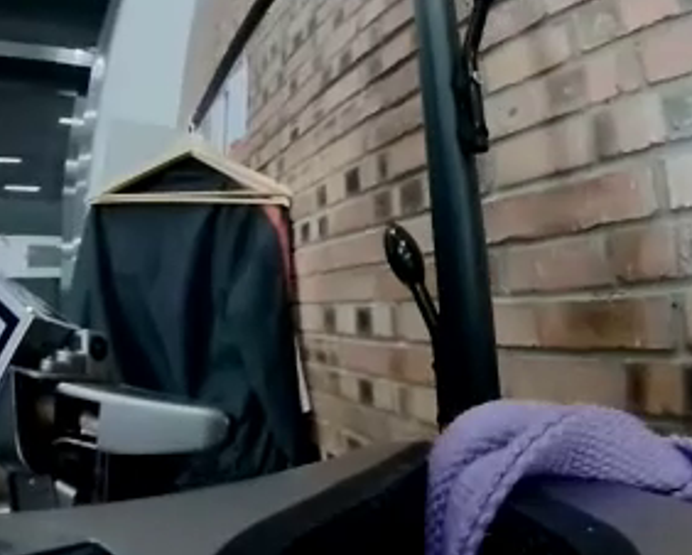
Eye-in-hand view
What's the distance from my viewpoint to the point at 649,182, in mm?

250 millimetres.

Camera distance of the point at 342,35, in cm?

Maybe 67.6 centimetres.

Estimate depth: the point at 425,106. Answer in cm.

The camera is 17.2 centimetres from the point at 425,106.

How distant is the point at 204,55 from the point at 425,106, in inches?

Close to 82.3 inches.

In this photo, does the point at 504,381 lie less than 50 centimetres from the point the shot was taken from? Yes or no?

Yes

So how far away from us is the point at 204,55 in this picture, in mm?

Around 1783 millimetres.

